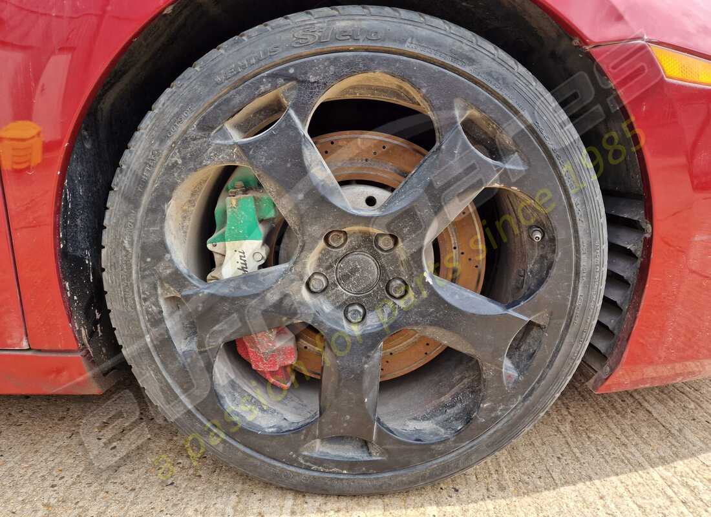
1. Which is closer to the camera if you compare the drilled brake rotor at x=443, y=257 and the wheel spoke at x=441, y=189?
wheel spoke
2. Which is closer to the camera if you compare the point at x=93, y=407 and the black tire at x=287, y=49?
black tire at x=287, y=49
3. How far do you reckon the wheel spoke at x=441, y=189 is from the green brake caliper at x=247, y=256, in centimeters? Digits only.
29.0
4. What's the length of the vector from the drilled brake rotor at x=443, y=257 to the wheel center cap at x=357, y=273, in centimeters? Digits only.
16.7
5. What depth does the camera see the green brake caliper at x=247, y=256 at, in centimeters? Digits only.
94.3
6. Give the depth of the wheel center cap at x=357, y=273 relative to the camera. Measure in centimeters. Digits only.
89.3
